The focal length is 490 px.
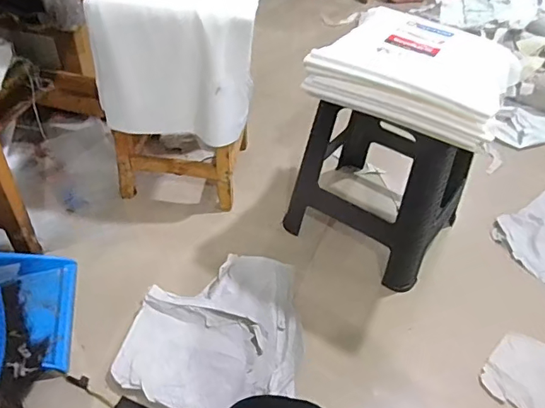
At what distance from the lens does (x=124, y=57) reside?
104.2 cm

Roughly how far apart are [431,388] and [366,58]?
668 mm

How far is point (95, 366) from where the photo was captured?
0.972 m

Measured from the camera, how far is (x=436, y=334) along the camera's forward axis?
108.0 centimetres

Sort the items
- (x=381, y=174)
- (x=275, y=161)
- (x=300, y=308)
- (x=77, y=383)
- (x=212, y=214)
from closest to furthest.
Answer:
(x=77, y=383), (x=300, y=308), (x=212, y=214), (x=381, y=174), (x=275, y=161)

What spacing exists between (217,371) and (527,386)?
2.054ft

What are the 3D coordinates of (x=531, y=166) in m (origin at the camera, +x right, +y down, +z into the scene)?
(0.800, -0.114, 1.540)

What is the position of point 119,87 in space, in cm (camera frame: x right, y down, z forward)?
(-34.4, -26.2, 109.6)

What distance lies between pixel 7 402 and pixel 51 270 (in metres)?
0.396

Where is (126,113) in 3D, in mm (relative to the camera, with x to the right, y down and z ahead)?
(-343, -213, 1143)

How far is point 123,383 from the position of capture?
924mm

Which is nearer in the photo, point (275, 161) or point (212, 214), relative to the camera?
point (212, 214)

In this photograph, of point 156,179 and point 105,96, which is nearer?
point 105,96

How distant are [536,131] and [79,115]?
4.692ft

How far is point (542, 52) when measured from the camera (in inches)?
67.03

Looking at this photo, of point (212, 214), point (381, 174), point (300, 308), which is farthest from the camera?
point (381, 174)

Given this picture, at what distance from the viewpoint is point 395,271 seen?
3.743 ft

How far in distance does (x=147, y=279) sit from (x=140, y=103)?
1.355ft

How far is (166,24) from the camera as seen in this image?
99.0 centimetres

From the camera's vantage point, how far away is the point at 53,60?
55.82 inches

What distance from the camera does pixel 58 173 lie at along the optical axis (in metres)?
1.349

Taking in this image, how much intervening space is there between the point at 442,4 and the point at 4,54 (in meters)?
1.932

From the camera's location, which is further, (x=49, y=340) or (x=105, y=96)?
(x=105, y=96)
